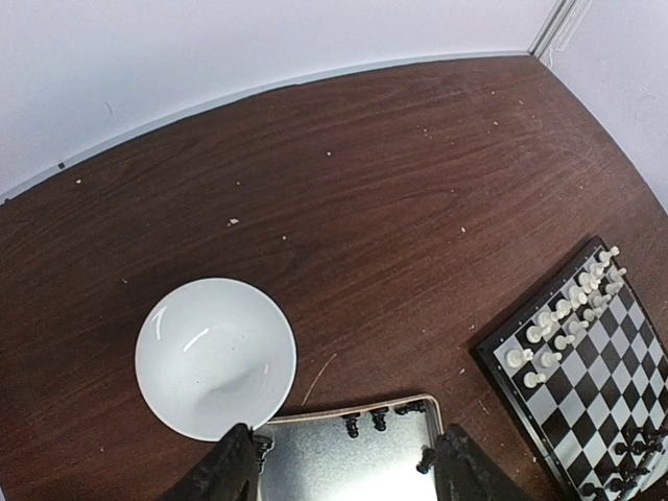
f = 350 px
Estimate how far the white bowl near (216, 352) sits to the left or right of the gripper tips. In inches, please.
Left 4 inches

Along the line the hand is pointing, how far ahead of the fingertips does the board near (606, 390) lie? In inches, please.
Approx. 6 inches

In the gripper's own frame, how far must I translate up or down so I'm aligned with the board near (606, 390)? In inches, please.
Down 7 inches

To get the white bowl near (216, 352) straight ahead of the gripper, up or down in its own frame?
Down

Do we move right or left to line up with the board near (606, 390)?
Right

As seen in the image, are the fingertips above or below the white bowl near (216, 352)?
Below

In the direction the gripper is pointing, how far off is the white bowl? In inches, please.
Approx. 6 inches

